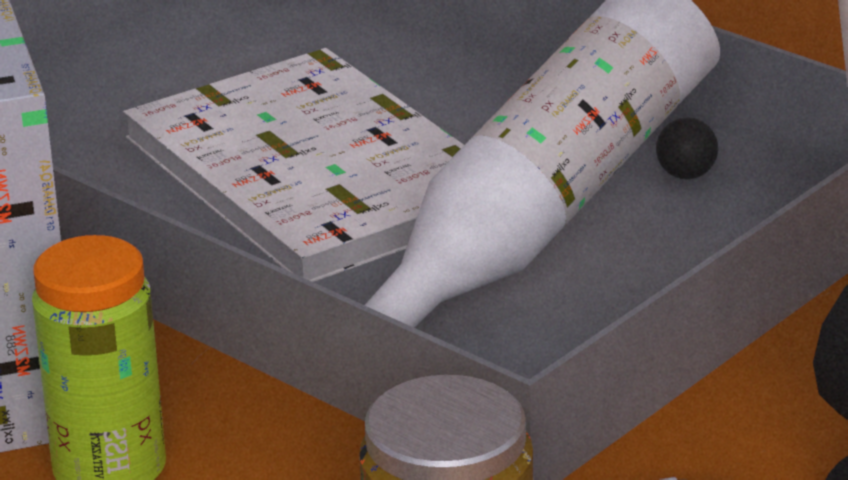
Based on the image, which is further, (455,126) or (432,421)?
(455,126)

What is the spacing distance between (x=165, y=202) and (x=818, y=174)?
16.51 inches

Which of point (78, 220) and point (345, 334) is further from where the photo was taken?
point (78, 220)

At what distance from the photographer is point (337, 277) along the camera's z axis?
5.530 ft

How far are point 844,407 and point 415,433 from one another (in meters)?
0.219

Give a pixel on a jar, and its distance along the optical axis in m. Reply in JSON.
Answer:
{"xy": [98, 360], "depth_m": 1.449}

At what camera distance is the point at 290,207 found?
5.646 ft

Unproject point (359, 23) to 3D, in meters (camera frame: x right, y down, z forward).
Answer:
(-0.046, -0.155, 1.985)

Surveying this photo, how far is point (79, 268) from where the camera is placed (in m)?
1.447

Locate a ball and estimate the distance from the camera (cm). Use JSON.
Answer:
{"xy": [687, 148], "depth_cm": 175.2}

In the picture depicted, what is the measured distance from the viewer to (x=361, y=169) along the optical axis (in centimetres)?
176.0

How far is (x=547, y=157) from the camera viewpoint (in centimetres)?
160.8

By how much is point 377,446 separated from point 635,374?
224 millimetres

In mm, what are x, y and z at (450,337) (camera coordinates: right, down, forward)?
(16, 57, 1624)

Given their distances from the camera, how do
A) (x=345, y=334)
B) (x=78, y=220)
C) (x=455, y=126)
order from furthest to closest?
(x=455, y=126) → (x=78, y=220) → (x=345, y=334)

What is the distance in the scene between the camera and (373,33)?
197.0cm

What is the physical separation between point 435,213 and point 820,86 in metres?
0.303

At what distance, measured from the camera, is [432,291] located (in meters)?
1.592

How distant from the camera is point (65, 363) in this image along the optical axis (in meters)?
1.452
